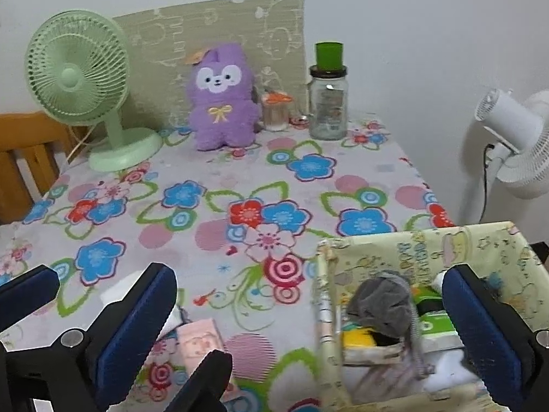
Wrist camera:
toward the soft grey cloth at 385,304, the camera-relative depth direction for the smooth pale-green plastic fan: closer
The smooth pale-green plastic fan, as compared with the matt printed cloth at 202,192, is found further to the left in the image.
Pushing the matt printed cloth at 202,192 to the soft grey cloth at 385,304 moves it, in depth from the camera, closer
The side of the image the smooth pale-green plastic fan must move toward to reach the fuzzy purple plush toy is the right.
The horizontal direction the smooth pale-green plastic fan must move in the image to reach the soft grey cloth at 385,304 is right.
